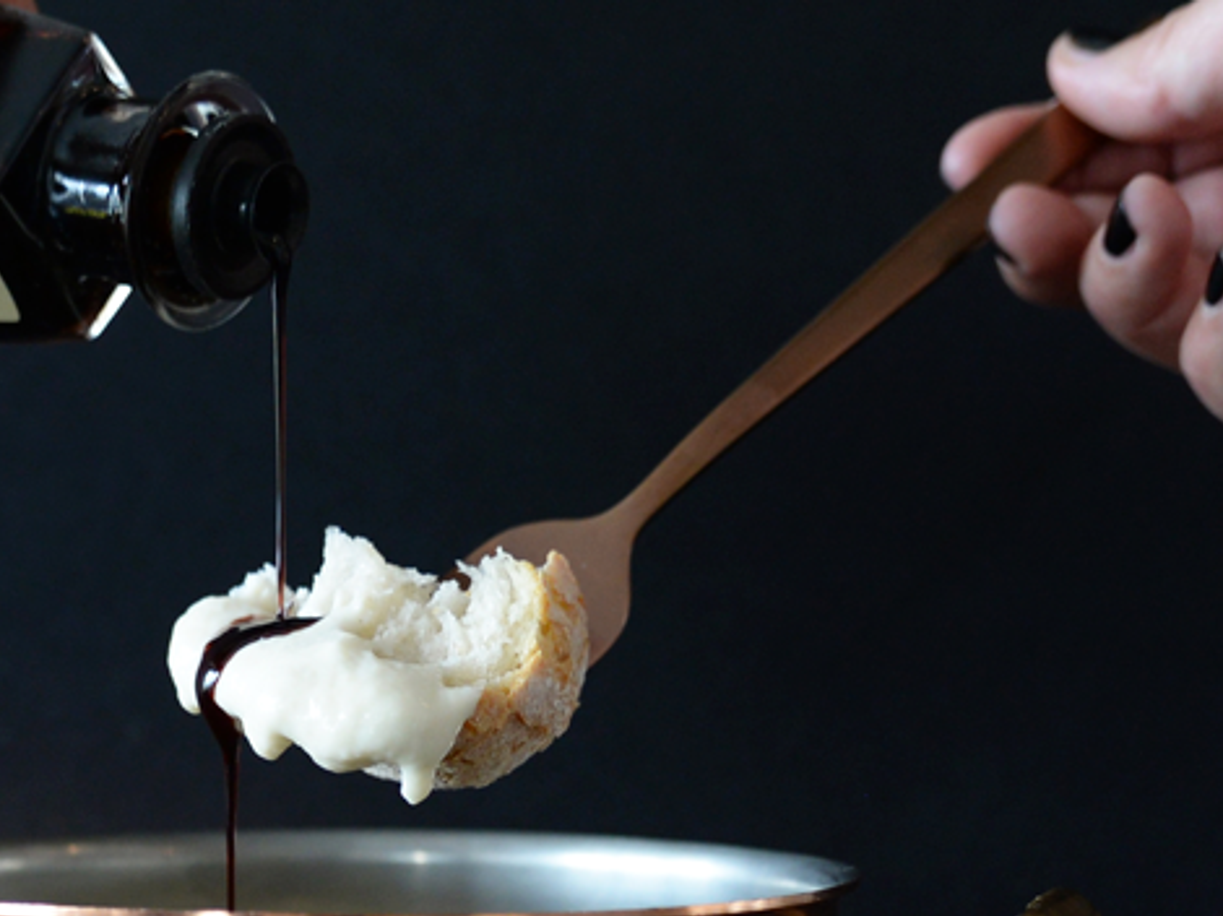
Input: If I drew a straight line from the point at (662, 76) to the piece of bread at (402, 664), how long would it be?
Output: The vector from the point at (662, 76) to the piece of bread at (402, 664) has a length of 0.197 meters.
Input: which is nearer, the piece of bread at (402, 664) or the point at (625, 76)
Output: Of the two, the piece of bread at (402, 664) and the point at (625, 76), the one nearest the camera is the piece of bread at (402, 664).
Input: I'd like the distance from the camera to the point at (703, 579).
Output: The camera sees the point at (703, 579) at a depth of 0.657 meters.
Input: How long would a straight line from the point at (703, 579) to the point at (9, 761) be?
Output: The 3D distance between the point at (703, 579) and the point at (9, 761) comes to 0.157 meters.
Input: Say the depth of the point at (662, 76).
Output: From where the picture was taken, the point at (662, 76) is about 0.641 meters away.
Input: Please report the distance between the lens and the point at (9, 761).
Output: The point at (9, 761) sits 0.692 meters from the camera.
